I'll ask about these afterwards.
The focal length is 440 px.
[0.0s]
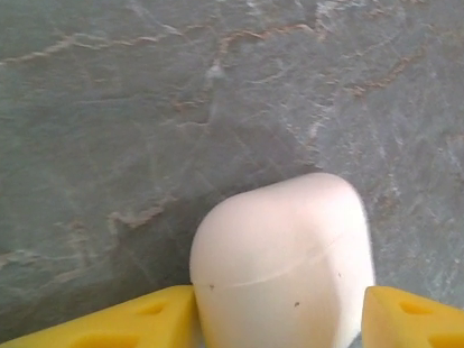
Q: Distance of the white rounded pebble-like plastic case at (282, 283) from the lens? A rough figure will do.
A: 83 millimeters
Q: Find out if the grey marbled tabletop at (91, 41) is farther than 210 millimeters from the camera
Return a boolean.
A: False
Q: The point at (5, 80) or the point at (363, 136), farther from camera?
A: The point at (363, 136)
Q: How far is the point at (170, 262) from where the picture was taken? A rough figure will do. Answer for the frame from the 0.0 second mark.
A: 107 millimeters
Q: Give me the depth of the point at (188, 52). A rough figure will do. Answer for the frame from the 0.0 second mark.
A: 115 millimeters
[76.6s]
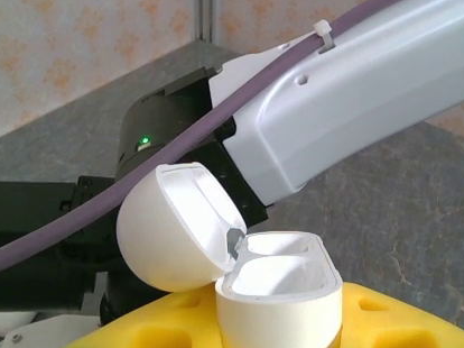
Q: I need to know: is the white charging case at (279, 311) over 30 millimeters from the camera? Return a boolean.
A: True
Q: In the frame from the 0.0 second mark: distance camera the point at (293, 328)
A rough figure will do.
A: 84 millimeters
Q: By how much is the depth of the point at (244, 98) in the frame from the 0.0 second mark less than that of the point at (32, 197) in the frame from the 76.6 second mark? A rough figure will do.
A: 115 millimeters
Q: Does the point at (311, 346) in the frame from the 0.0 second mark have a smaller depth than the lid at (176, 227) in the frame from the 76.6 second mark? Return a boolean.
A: False
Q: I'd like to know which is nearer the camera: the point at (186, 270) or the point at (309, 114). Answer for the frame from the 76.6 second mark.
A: The point at (186, 270)
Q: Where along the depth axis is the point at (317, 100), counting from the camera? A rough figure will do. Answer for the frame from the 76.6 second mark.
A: 184 millimeters
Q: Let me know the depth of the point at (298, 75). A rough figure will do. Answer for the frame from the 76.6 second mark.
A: 189 millimeters
